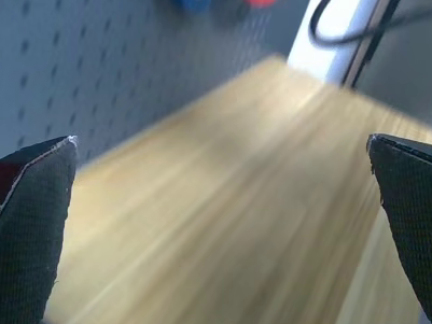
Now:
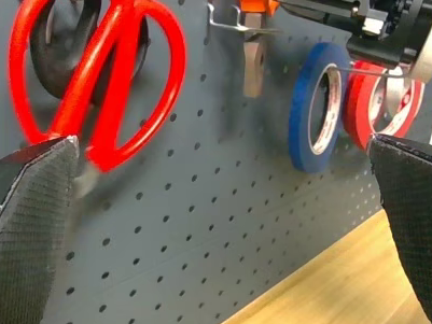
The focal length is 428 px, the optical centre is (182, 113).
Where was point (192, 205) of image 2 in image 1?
[56, 34]
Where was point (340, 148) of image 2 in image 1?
out of view
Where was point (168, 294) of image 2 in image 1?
[31, 131]
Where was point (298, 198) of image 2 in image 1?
[177, 43]
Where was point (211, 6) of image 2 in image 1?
out of view
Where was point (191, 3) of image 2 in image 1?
out of view
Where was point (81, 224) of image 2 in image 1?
out of view
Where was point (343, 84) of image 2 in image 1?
out of view
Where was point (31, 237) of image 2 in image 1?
on the gripper
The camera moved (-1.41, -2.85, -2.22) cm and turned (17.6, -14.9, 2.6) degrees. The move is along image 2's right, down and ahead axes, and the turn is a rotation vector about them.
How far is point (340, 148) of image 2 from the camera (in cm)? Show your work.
Match in image 1: out of view, so can't triangulate
Depth by eye ≈ 45.3 cm
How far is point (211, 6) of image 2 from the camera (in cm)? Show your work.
Match in image 1: out of view, so can't triangulate
Depth by eye ≈ 26.8 cm
